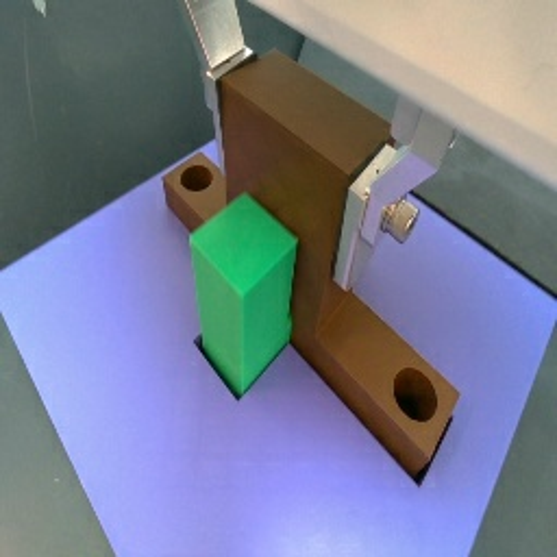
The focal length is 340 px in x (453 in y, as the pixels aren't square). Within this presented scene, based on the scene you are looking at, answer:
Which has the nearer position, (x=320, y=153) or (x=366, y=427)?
(x=320, y=153)

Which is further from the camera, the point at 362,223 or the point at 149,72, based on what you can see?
the point at 149,72

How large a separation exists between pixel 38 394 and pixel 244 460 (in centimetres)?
14.4

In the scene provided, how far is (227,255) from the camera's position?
126 mm

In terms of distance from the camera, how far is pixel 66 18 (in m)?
0.232

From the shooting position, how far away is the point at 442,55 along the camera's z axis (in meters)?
0.066

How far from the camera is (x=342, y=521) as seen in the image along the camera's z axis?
0.133 meters

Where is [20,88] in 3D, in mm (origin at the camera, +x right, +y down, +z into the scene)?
(-168, -95, 225)

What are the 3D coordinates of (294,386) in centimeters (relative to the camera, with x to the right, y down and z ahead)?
(1.1, 3.8, 16.0)

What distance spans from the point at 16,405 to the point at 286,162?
0.196 m

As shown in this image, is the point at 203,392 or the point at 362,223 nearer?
the point at 362,223

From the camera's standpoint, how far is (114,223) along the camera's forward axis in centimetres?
20.6

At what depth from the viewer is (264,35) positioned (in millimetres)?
346

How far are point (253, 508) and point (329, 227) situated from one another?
8.7 cm

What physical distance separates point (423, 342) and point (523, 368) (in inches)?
2.02

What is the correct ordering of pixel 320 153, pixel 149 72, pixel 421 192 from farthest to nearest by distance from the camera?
pixel 421 192
pixel 149 72
pixel 320 153

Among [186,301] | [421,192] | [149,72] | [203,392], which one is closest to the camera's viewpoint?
[203,392]

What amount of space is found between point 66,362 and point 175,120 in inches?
8.11

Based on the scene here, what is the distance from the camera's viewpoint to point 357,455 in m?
0.146

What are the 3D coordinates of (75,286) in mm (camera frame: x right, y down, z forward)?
(-105, 3, 180)

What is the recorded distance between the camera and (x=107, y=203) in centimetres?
28.9

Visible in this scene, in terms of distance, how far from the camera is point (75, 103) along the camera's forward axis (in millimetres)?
250

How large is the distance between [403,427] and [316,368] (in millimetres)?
45
